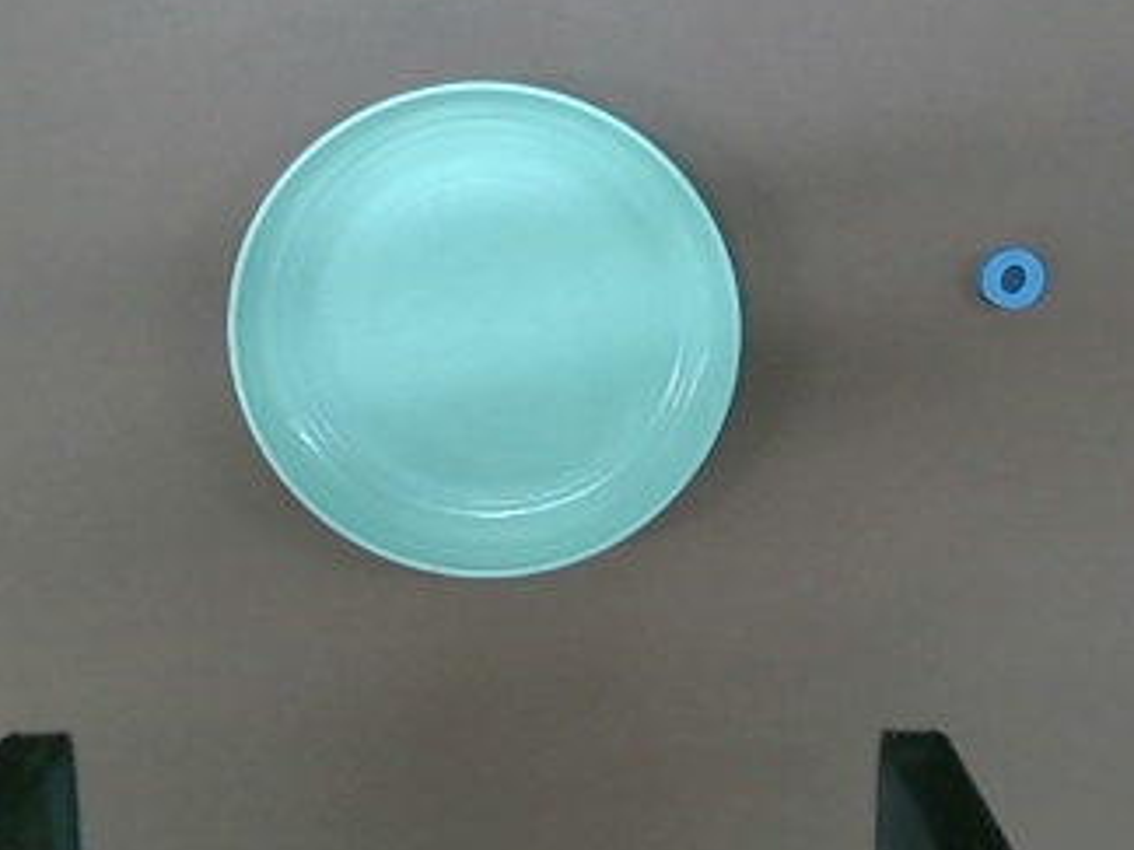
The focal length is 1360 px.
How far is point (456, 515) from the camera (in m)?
0.552
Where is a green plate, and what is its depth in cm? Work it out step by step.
Location: (481, 288)
Edges: (229, 330), (740, 330)
Span in the image = 740 - 229 = 511 px
Physical span: about 19.8 cm
Distance = focal length * physical span / span in the image = 1360 * 19.8 / 511 = 52.7 cm
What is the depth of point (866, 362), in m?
0.555
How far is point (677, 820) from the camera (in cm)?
59.2
